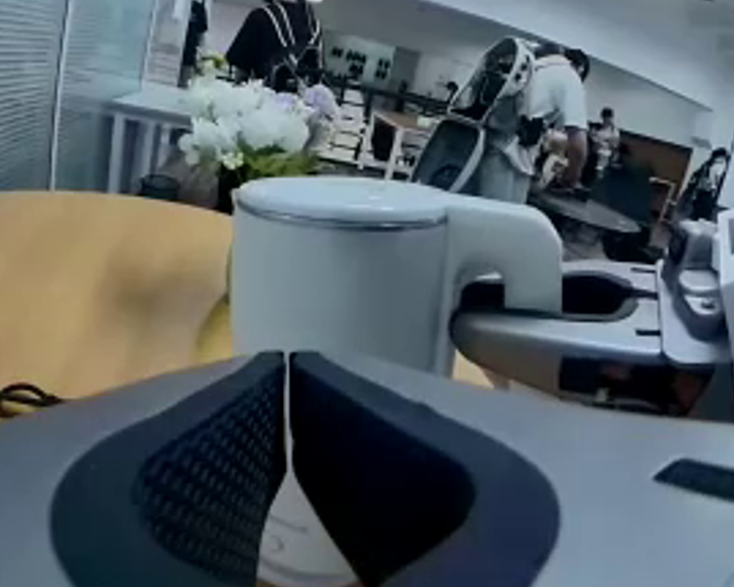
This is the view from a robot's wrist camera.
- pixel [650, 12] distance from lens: 3.9 m
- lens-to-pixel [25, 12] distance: 0.7 m
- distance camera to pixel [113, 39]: 1.3 m
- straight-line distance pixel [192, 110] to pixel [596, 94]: 5.6 m
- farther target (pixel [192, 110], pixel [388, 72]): pixel [388, 72]
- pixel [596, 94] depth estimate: 4.6 m
